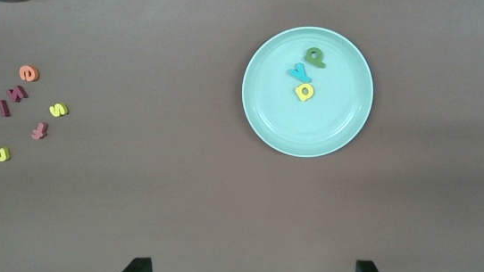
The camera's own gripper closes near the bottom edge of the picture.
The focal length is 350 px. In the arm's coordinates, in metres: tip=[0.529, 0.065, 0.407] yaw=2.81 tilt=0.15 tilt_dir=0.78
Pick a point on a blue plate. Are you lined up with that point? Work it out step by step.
Blue plate: at (298, 125)
Going straight down, the gripper lands at: (287, 116)
Gap right in the picture ≈ 0.018 m
Gap up in the picture ≈ -0.014 m
Picture right, in the arm's axes = (cos(yaw), sin(yaw)) = (cos(2.81), sin(2.81)) = (-0.946, 0.326)
Picture up, in the arm's axes = (-sin(yaw), cos(yaw)) = (-0.326, -0.946)
Move = gap right × picture right + gap up × picture up = 0.018 × (-0.946, 0.326) + (-0.014) × (-0.326, -0.946) = (-0.012, 0.019) m
Goal = tip + move = (0.529, 0.065) + (-0.012, 0.019) = (0.517, 0.084) m
Distance to move = √((-0.012)² + 0.019²) = 0.022 m
Lined up (within 0.02 m)? 0.022 ≥ 0.02, so no
